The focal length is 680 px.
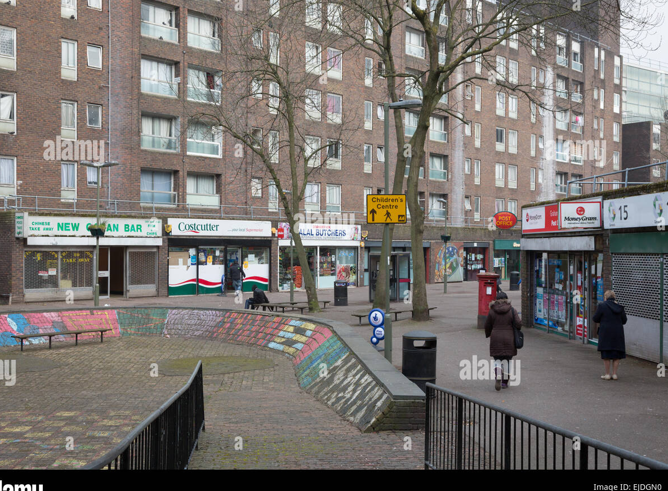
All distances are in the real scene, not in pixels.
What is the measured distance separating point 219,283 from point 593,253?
2425 cm

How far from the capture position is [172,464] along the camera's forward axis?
5965mm

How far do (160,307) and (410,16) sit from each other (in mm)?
11804

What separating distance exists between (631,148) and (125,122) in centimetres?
6114

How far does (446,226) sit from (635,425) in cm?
3617

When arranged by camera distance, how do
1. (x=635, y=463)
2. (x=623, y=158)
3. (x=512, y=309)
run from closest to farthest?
(x=635, y=463) → (x=512, y=309) → (x=623, y=158)

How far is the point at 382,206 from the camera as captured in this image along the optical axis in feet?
44.4

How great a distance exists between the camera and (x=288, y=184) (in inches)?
1661

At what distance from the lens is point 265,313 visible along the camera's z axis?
19692 mm

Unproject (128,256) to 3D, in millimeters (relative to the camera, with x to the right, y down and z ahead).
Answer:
(-10330, 553, 34033)

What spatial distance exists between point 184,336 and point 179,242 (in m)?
15.9

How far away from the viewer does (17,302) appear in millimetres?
29776

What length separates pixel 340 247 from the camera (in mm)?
44074

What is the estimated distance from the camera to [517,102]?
5871cm

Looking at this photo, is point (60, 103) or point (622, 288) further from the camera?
point (60, 103)

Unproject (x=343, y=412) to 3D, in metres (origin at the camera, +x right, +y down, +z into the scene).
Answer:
(0.14, 2.49, 10.11)

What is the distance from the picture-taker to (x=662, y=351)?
13.8 m

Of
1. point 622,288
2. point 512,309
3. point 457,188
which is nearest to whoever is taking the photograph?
point 512,309

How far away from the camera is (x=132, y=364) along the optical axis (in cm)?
1525

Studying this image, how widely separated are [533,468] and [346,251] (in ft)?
129

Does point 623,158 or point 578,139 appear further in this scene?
point 623,158

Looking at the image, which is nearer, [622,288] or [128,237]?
[622,288]

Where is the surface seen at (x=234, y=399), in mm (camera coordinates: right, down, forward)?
(-1697, 2628, 11550)
